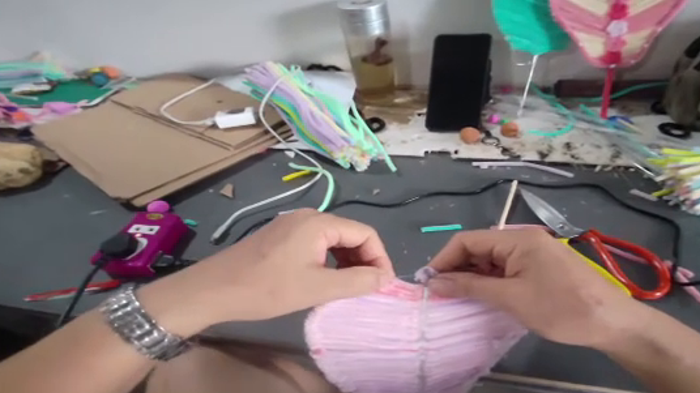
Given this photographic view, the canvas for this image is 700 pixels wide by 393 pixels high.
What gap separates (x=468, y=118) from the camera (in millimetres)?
596

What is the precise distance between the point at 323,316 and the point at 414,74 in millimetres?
592

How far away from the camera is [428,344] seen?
0.272 metres

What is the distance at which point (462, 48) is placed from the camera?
0.590 meters

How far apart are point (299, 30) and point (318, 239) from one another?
667 mm

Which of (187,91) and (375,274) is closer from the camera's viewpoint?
(375,274)

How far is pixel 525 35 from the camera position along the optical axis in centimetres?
57.2

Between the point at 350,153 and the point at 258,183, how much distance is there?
0.447 ft

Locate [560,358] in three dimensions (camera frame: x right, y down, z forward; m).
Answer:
(0.169, 0.172, 0.311)

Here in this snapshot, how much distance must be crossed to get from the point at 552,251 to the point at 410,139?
0.417 metres

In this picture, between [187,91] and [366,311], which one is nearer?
[366,311]

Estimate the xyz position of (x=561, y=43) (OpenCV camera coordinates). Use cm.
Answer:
(27.9, -26.5, 56.9)

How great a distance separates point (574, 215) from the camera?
458 mm

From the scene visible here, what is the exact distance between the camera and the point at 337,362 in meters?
0.267

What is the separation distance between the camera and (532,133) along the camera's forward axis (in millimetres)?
584

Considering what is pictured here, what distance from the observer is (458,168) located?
0.557m

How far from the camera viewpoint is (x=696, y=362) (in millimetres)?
182

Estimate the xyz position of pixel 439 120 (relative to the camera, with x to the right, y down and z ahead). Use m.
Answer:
(0.128, -0.141, 0.611)

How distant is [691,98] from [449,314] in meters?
0.518

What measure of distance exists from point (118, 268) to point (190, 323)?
11.77 inches
